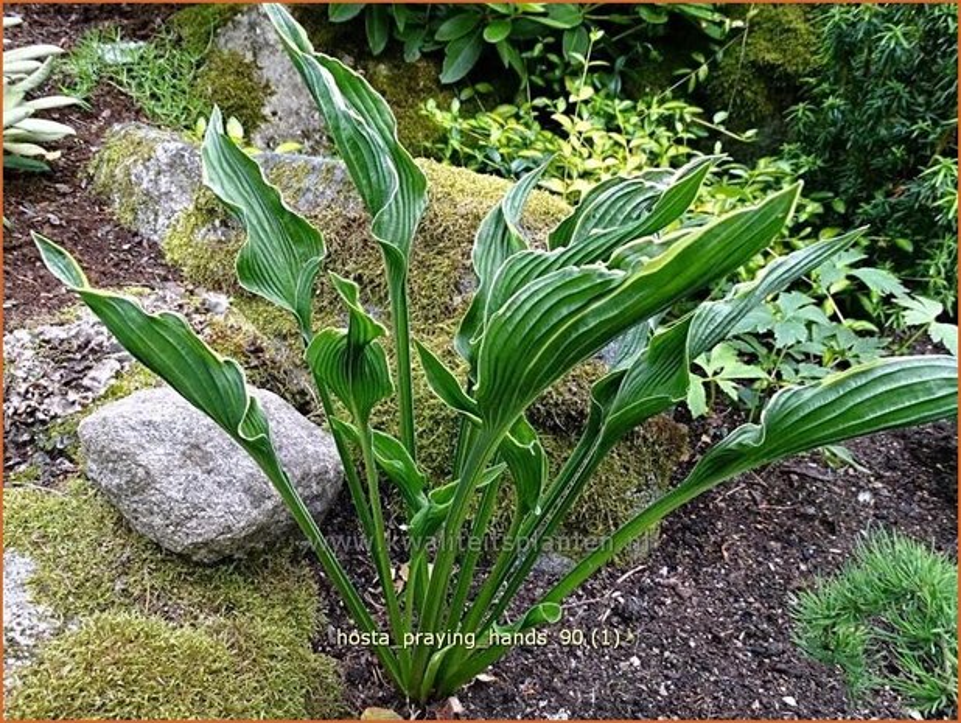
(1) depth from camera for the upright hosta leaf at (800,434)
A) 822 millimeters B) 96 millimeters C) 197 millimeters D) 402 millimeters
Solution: A
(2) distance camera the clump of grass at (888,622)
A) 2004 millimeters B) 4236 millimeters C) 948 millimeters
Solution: C
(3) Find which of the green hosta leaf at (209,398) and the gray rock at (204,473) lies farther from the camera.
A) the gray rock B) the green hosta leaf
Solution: A
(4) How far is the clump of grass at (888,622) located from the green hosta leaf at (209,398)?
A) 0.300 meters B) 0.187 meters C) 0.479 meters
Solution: C
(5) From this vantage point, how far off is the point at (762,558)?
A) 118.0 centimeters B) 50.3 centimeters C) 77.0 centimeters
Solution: A
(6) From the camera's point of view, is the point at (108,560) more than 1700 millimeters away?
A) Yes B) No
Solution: B
